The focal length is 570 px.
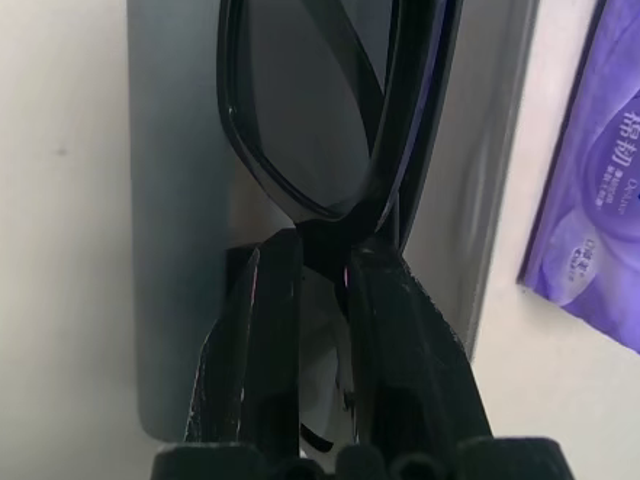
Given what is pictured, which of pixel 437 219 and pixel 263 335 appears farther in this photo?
pixel 437 219

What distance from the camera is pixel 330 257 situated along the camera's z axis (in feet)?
0.403

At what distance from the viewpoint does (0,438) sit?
6.52 inches

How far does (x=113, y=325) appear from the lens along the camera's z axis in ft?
0.549

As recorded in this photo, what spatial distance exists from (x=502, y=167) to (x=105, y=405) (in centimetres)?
13.6

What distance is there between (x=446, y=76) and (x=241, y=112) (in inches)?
1.90

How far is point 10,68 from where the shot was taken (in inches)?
5.09

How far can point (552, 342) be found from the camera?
0.259 meters

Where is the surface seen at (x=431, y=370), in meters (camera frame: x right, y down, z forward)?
(0.016, 0.018, 0.085)

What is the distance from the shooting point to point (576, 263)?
20.8cm

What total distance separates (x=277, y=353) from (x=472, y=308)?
8.0 cm

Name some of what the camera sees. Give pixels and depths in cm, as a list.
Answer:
- black sunglasses (337, 73): 11.3 cm

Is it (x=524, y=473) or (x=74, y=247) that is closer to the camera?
(x=524, y=473)

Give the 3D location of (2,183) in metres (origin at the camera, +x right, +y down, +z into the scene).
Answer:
(-0.081, -0.014, 0.139)

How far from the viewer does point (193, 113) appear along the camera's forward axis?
0.423 feet

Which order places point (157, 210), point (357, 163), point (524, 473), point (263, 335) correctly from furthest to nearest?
1. point (157, 210)
2. point (357, 163)
3. point (263, 335)
4. point (524, 473)

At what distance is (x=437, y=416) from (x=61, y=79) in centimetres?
11.7

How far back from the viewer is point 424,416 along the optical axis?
78 millimetres
